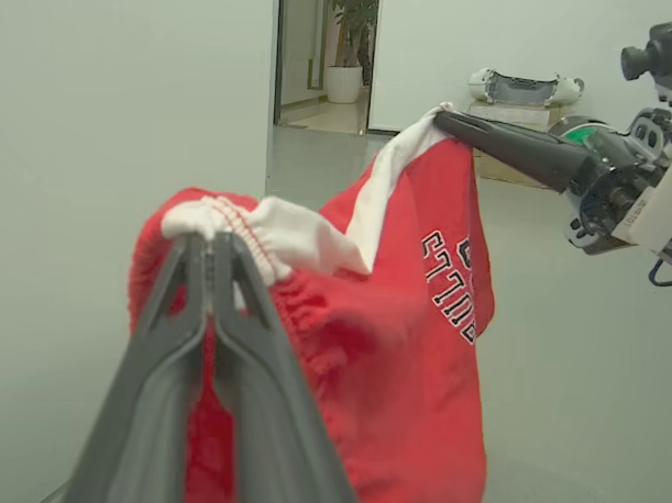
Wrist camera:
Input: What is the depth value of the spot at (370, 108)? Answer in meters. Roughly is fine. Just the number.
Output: 4.7
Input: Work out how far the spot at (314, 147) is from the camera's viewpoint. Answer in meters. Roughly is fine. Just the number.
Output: 4.4
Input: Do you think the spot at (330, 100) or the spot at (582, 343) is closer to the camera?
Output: spot at (582, 343)
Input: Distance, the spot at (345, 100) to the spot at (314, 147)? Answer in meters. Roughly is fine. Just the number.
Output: 0.8
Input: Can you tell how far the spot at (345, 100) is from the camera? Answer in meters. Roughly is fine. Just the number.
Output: 4.9
